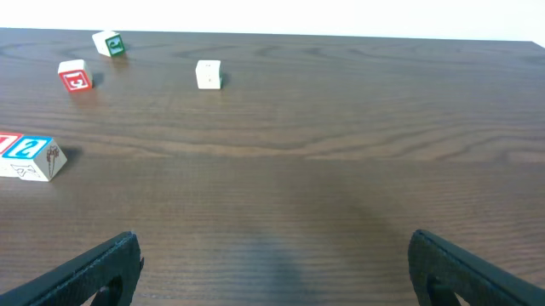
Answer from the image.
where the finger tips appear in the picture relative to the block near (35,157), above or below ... Below
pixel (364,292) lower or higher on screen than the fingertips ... Lower
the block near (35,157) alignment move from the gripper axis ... Left 21.0 centimeters and down 3.5 centimeters
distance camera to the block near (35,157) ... 24.4 centimeters
